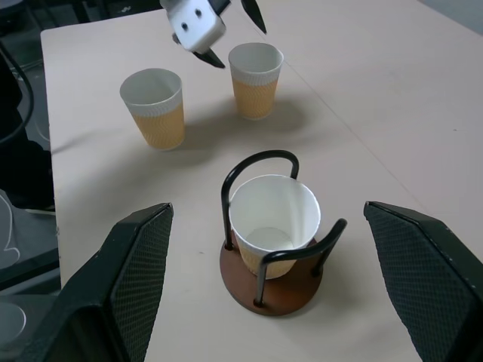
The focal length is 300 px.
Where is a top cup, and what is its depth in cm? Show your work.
Position in the image: (255, 62)
Endpoints: (256, 43), (256, 119)
Size in the image = 119 − 43 = 76 px
Real size ≈ 10.2 cm
Depth = focal length × real size ÷ size in the image = 300 × 10.2 ÷ 76 = 40.3 cm
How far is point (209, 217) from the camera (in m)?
0.342
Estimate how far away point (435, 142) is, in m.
0.407
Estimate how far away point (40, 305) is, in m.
0.417
